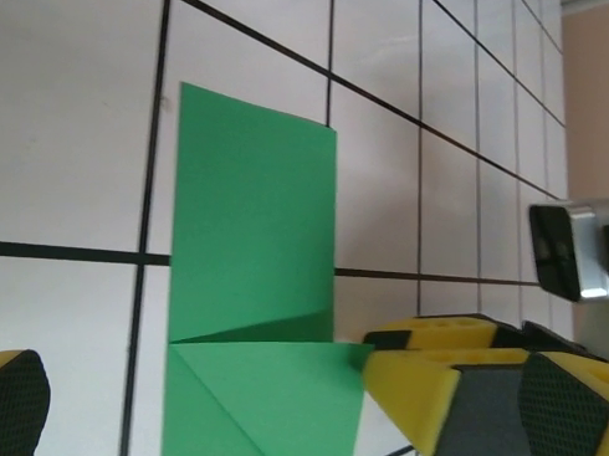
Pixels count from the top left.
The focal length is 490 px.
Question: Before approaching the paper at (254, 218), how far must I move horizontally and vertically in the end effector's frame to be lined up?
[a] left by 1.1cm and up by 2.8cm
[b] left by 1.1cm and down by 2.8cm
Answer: b

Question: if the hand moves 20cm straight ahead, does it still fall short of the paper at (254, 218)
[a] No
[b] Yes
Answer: a

